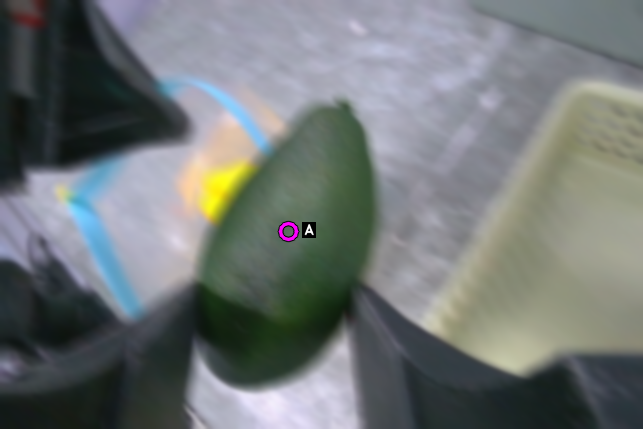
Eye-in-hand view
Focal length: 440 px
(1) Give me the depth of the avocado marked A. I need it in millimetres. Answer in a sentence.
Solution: The scene depth at the avocado marked A is 130mm.
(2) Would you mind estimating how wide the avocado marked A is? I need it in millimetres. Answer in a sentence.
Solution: A grasp on the avocado marked A requires a jaw opening of about 52mm.
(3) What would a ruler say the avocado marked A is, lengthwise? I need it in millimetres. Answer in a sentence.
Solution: Taking its longest dimension, the avocado marked A measures about 104mm.
